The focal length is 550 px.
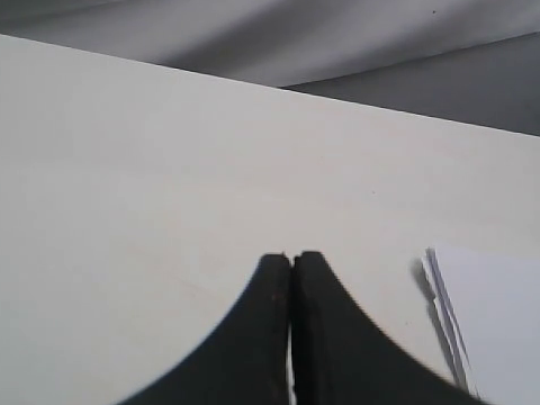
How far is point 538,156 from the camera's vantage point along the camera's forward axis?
64.5cm

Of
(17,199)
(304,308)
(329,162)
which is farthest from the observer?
(329,162)

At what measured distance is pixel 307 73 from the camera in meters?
0.904

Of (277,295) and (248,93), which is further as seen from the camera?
(248,93)

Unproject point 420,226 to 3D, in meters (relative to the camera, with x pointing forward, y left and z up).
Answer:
(0.487, -0.132, -0.021)

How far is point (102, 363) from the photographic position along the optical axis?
32.7cm

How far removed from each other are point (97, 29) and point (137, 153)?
453mm

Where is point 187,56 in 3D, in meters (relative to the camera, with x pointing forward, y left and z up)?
(0.895, 0.135, 0.237)

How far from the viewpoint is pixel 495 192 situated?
21.88 inches

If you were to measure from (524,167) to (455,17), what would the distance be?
1.067 feet

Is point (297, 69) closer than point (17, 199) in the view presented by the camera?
No

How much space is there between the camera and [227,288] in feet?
1.279

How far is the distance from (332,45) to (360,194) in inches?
16.94

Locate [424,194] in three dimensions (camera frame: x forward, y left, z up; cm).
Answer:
(53.5, -15.1, 0.8)

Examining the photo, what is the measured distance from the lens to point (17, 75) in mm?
606

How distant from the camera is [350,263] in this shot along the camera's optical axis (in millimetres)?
431

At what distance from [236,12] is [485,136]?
1.378 feet

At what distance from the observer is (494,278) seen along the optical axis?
17.40 inches

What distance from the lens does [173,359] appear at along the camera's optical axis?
0.336 metres

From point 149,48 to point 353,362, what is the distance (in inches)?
34.78

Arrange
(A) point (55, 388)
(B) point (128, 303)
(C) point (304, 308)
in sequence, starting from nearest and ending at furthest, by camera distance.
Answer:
(C) point (304, 308) < (A) point (55, 388) < (B) point (128, 303)

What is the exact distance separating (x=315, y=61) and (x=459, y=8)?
0.766 ft
